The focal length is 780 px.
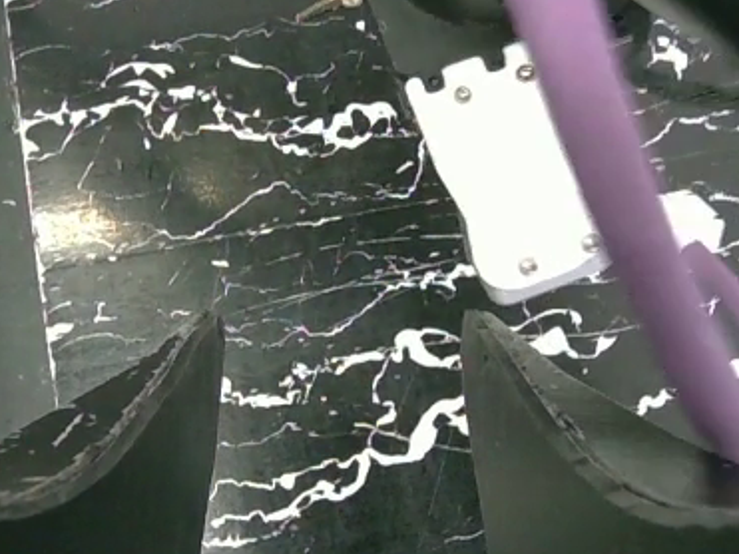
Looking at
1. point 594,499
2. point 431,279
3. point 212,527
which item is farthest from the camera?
point 431,279

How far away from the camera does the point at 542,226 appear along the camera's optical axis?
0.750 ft

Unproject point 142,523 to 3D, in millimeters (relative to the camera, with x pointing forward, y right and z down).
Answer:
(93, -27, 29)

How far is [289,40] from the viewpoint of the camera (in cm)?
44.2

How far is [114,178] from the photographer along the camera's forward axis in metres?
0.409

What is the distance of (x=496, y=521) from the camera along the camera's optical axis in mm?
120

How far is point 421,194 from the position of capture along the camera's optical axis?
0.432 meters

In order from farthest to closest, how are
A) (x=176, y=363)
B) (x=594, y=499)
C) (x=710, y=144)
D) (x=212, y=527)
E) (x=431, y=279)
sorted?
(x=710, y=144) → (x=431, y=279) → (x=212, y=527) → (x=176, y=363) → (x=594, y=499)

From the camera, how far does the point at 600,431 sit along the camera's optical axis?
0.090m

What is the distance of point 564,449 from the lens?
86mm

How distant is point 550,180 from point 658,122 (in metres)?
0.272

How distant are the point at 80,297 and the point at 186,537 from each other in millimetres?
303

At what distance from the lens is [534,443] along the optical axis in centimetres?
9.4

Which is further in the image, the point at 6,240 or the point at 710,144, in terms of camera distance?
the point at 710,144

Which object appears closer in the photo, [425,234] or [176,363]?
[176,363]

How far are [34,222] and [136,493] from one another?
346mm

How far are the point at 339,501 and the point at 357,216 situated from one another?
0.482 feet

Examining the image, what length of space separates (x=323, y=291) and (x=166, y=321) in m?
0.082

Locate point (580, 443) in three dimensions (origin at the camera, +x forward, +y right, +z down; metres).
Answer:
(0.086, 0.023, 0.018)

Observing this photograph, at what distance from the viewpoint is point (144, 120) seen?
0.419 metres

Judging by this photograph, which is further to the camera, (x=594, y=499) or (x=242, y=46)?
(x=242, y=46)

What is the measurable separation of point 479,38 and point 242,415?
0.763ft

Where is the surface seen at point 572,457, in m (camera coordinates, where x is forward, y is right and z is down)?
(0.083, 0.021, 0.019)
